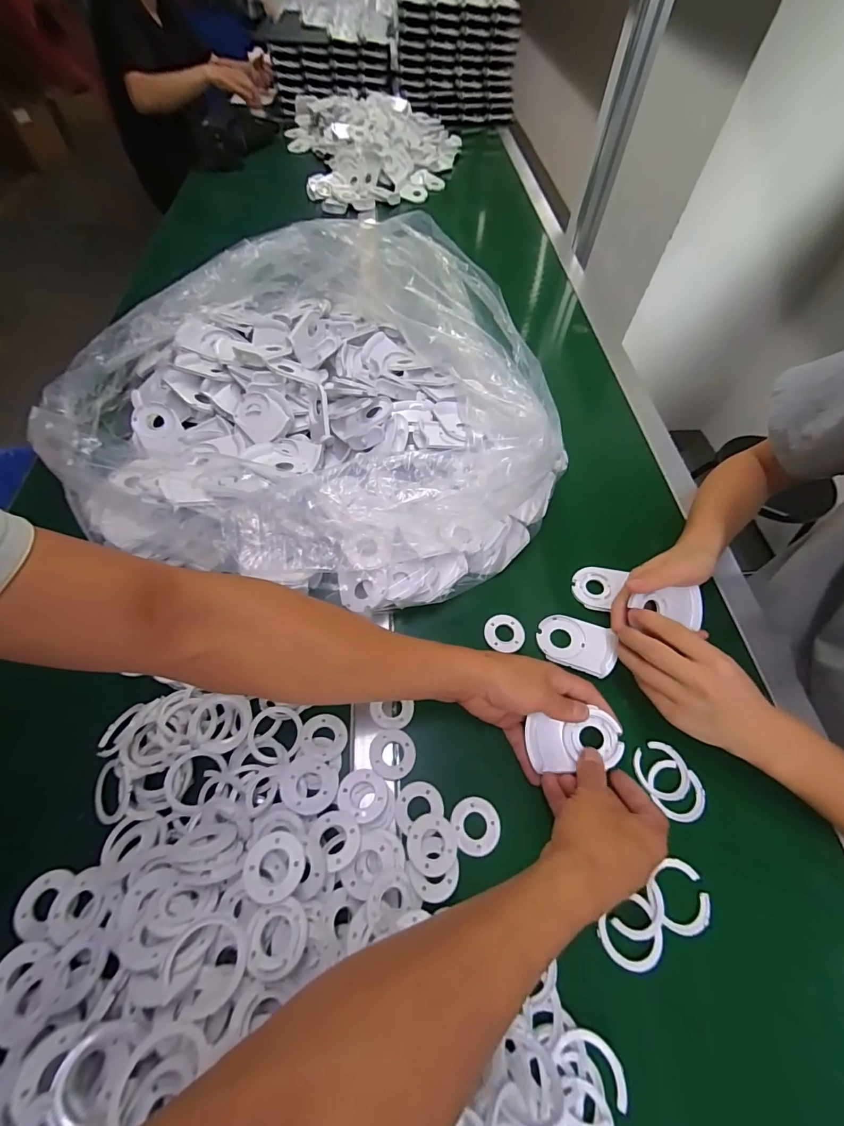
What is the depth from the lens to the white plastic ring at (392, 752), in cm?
40.4
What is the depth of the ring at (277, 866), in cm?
31.9
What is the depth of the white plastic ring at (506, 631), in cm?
47.5
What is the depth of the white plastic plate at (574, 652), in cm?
46.9
